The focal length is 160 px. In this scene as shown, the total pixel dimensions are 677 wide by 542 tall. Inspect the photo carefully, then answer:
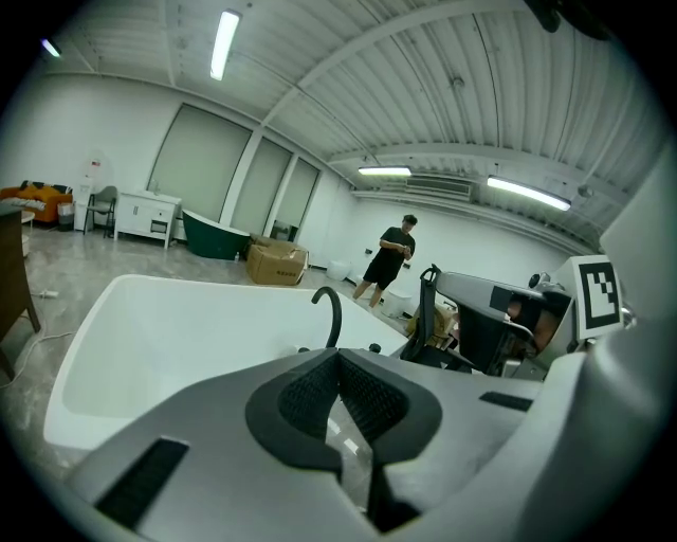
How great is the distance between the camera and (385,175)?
346.0 centimetres

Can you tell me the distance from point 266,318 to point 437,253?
3.585 metres

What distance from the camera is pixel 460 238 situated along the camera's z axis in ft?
9.560

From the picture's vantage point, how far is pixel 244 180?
282.8 cm

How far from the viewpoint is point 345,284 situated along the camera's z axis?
425.8 centimetres

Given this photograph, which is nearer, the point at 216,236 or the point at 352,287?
the point at 216,236

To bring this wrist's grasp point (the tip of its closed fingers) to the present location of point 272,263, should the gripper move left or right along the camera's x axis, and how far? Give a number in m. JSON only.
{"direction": "left", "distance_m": 0.999}

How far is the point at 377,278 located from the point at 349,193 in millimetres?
3367

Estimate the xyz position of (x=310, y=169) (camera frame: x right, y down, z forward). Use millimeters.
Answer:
(-721, -2610, 3681)

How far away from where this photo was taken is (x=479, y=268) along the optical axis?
263.2cm

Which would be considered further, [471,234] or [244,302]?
[471,234]

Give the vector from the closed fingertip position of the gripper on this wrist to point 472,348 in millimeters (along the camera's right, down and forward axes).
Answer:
(143, 34, 28)

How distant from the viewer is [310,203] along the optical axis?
155.47 inches

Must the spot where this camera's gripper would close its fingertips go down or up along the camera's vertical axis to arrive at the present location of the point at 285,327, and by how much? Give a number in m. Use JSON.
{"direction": "down", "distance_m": 0.341}

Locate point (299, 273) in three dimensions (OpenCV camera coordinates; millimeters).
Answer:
(-669, 46, 2720)

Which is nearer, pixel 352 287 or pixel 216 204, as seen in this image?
pixel 216 204

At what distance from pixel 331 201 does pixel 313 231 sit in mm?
1003

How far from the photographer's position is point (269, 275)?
7.711 feet

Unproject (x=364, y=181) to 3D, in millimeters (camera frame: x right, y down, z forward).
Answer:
(745, -2574, 4203)

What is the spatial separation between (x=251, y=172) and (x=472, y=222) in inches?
190.92

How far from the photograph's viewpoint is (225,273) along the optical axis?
7.098 ft

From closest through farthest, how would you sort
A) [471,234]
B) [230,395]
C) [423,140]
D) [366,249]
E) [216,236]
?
[230,395]
[423,140]
[216,236]
[471,234]
[366,249]

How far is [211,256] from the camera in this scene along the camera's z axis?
2.415 m

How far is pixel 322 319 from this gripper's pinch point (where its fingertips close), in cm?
124.4

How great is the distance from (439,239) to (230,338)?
155.05 inches

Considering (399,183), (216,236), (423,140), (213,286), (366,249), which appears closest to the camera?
(213,286)

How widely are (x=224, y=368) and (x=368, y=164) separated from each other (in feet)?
13.803
